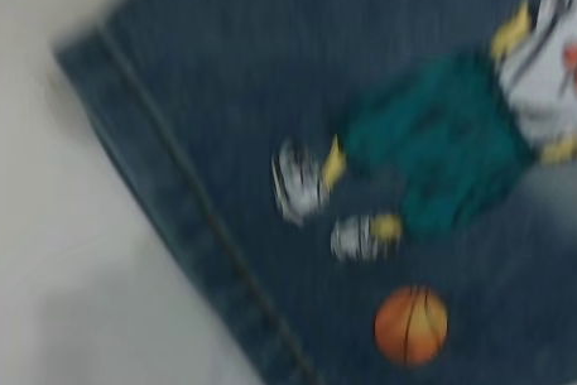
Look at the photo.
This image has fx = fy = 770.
(1) To grasp the orange basketball at (410, 319), what opening width is needed? Measure in centimeters.
Solution: 2.7 cm
